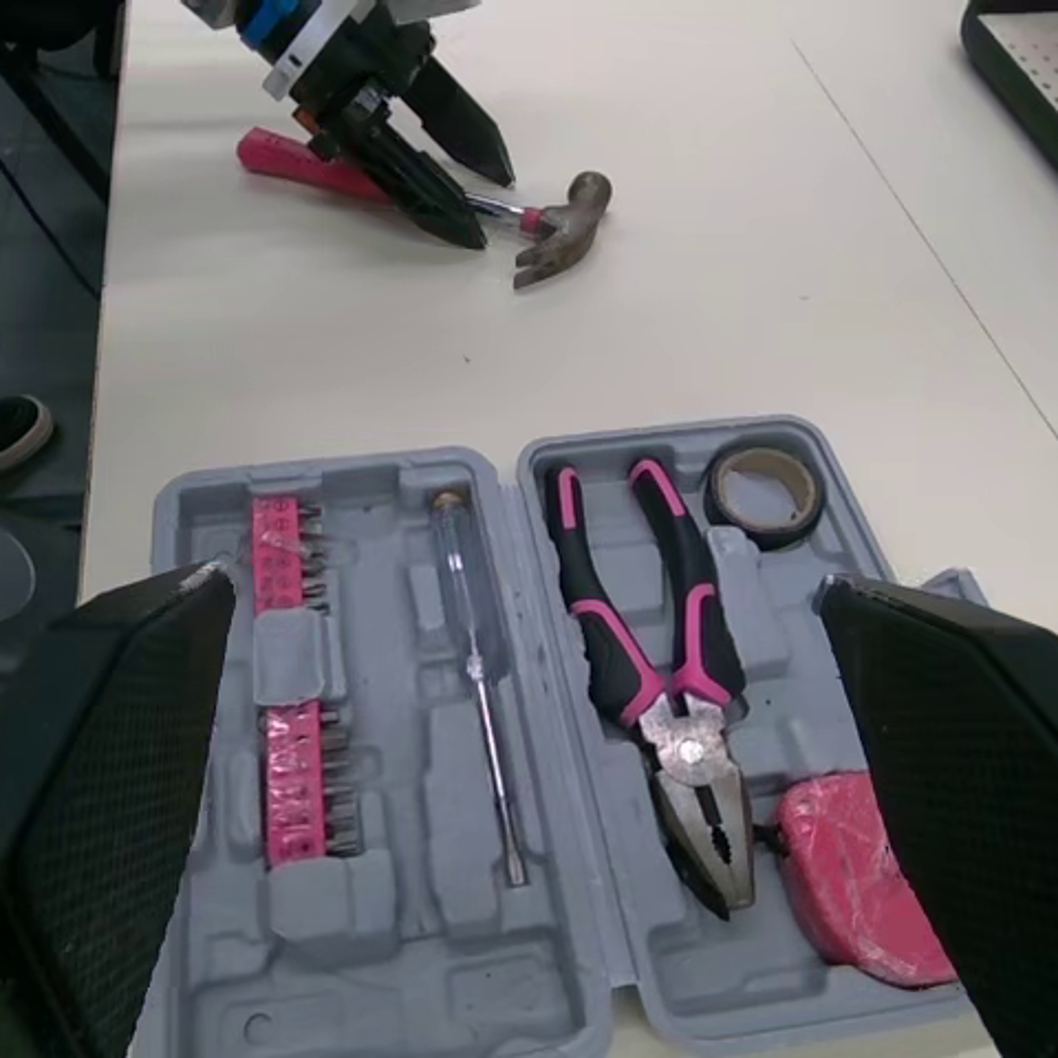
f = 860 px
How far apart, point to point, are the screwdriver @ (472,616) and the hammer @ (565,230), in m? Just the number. 0.203
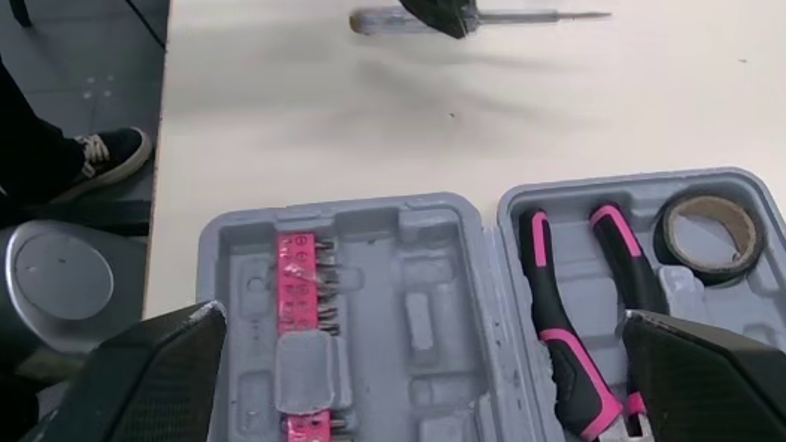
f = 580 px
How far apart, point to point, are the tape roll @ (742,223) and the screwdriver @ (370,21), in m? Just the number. 0.220
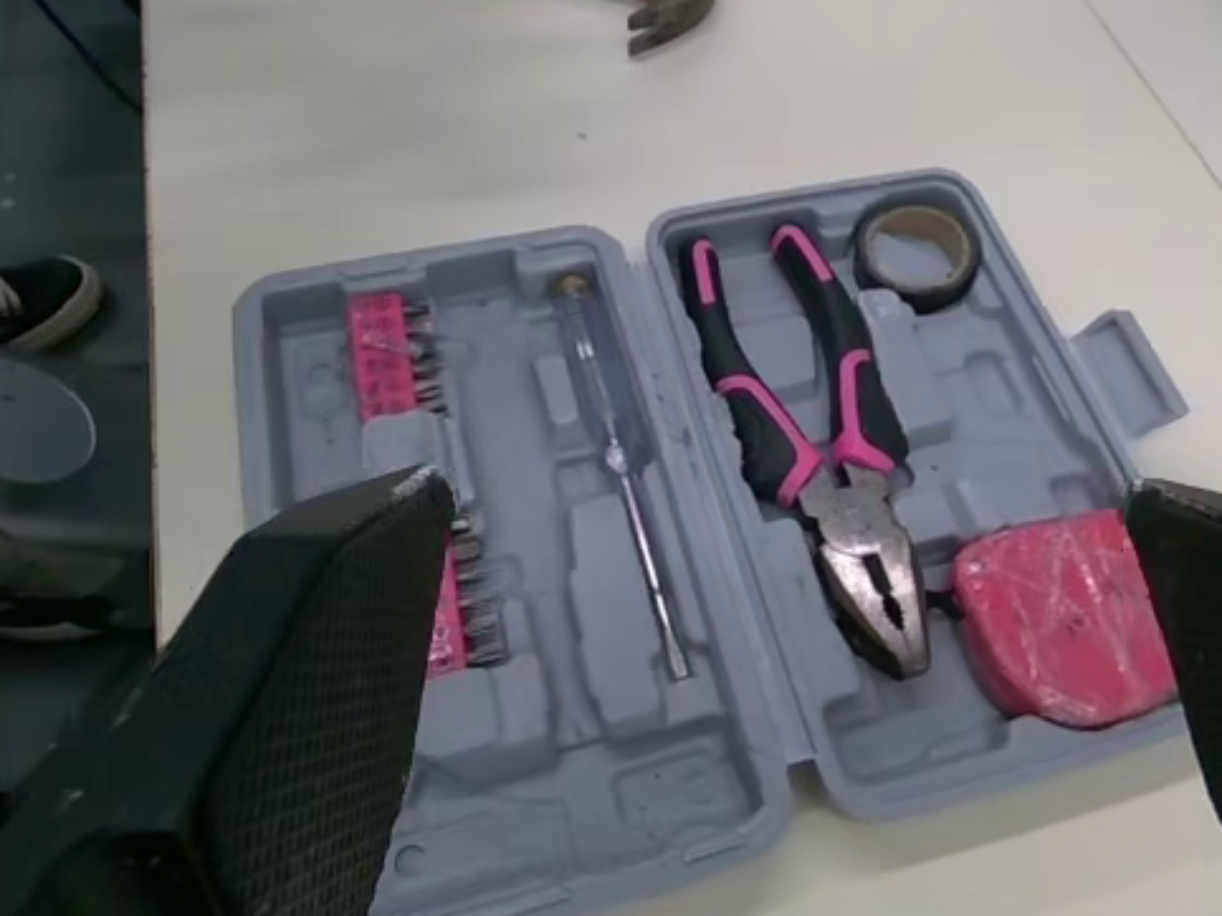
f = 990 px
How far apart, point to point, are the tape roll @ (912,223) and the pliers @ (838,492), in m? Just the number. 0.115
